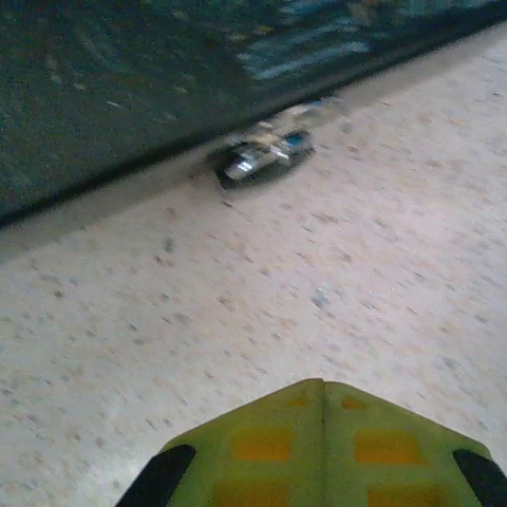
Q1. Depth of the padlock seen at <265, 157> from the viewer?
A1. approximately 162 millimetres

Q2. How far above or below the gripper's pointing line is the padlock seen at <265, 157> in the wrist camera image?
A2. up by 33 millimetres

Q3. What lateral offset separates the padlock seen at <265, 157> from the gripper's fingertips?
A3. left by 23 millimetres

